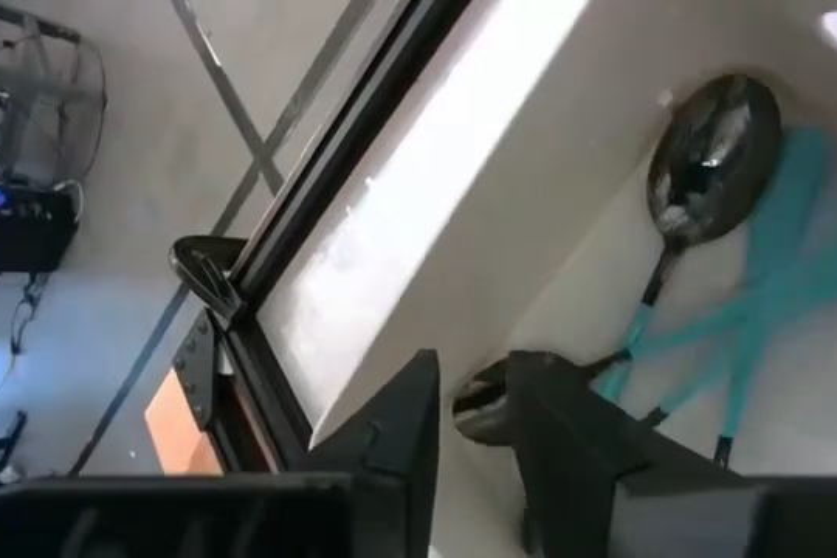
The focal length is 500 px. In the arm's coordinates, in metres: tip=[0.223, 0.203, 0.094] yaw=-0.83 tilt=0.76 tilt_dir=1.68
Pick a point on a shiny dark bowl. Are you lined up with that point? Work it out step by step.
Shiny dark bowl: pixel (716, 154)
Going straight down, the gripper lands at: (621, 348)
Gap right in the picture ≈ 0.038 m
Gap up in the picture ≈ 0.063 m
Picture right, in the arm's axes = (cos(yaw), sin(yaw)) = (cos(-0.83), sin(-0.83)) = (0.675, -0.738)
Picture up, in the arm's axes = (-sin(yaw), cos(yaw)) = (0.738, 0.675)
Move = gap right * picture right + gap up * picture up = 0.038 * (0.675, -0.738) + 0.063 * (0.738, 0.675) = (0.072, 0.014) m
Target = tip + move = (0.223, 0.203) + (0.072, 0.014) = (0.295, 0.217) m
Length of the move = sqrt(0.072^2 + 0.014^2) = 0.073 m
Lined up (within 0.02 m)? 0.073 >= 0.02, so no
